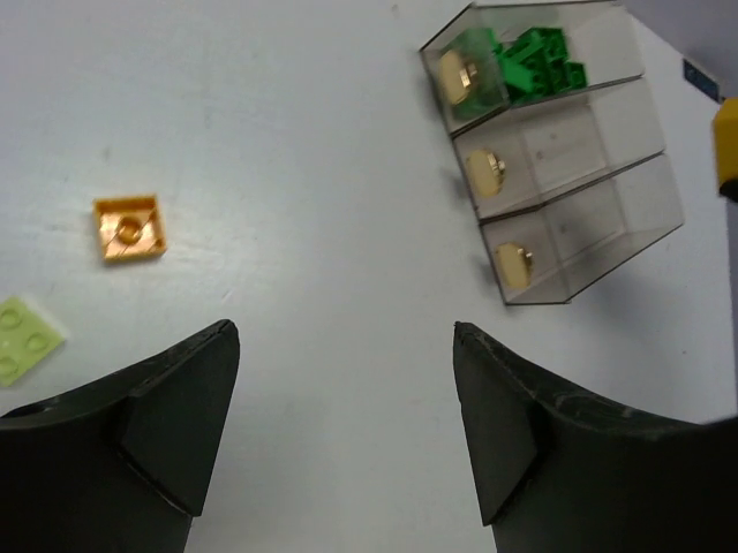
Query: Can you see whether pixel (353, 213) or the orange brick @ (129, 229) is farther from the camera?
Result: Pixel (353, 213).
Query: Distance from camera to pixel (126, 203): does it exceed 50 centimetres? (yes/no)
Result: No.
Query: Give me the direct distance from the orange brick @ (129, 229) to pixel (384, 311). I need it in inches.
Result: 7.1 inches.
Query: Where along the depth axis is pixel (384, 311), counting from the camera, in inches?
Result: 13.5 inches.
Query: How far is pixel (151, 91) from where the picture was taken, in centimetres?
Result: 27.4 centimetres.
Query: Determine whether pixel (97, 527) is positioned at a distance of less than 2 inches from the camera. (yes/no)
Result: No.
